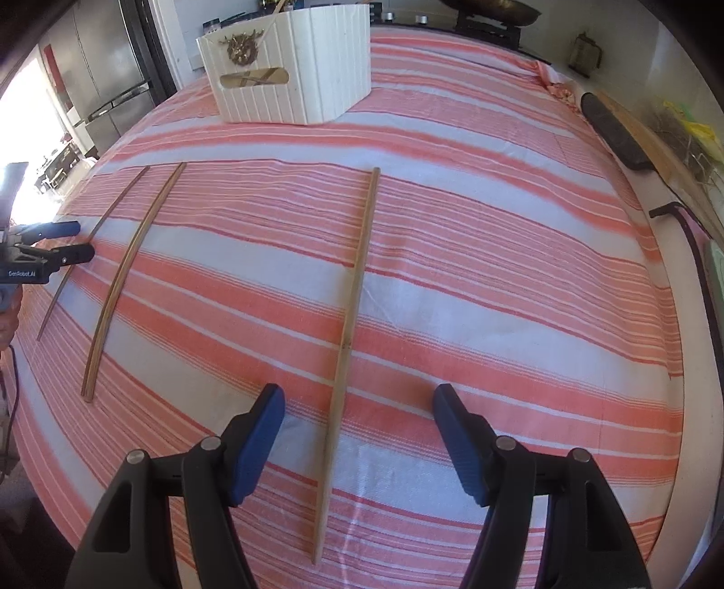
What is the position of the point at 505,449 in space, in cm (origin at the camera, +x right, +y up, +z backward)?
(4.5, -4.1, -6.8)

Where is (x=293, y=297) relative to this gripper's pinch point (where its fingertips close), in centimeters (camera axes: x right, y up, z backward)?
(-3.4, 4.4, -1.2)

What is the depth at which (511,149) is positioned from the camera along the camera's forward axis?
0.20 m

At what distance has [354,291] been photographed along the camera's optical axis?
14.2 centimetres

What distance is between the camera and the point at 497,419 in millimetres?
111

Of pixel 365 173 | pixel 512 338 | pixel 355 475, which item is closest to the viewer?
pixel 355 475

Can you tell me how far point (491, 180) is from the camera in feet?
0.58

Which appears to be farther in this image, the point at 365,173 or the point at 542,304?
the point at 365,173

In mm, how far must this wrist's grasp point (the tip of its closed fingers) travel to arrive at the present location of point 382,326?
32

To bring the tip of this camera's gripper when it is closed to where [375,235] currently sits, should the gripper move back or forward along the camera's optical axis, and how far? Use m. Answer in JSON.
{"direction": "forward", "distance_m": 0.027}

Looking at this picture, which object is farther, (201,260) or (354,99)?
(354,99)

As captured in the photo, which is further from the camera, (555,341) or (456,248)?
(456,248)

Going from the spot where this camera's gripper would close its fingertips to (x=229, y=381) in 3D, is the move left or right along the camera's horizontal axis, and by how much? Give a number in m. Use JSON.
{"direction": "left", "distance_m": 0.064}

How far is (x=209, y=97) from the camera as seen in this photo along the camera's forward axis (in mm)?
300

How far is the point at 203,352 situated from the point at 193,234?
0.09 meters

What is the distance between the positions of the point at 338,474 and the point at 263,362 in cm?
6.2

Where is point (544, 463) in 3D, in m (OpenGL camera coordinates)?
(0.060, -0.048, -0.064)

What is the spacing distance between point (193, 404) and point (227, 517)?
86 millimetres

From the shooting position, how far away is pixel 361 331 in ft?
0.43

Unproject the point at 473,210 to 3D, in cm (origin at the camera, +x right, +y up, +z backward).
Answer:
(7.6, 6.7, -16.3)

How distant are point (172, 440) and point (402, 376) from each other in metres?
0.12

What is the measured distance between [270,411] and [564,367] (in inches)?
5.73

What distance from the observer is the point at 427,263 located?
14.7 centimetres

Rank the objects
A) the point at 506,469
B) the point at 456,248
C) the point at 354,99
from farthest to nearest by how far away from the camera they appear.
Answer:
the point at 354,99, the point at 456,248, the point at 506,469

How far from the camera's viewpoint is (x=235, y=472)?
0.06m

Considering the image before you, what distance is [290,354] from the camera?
0.423 ft

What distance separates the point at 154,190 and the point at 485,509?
34.6cm
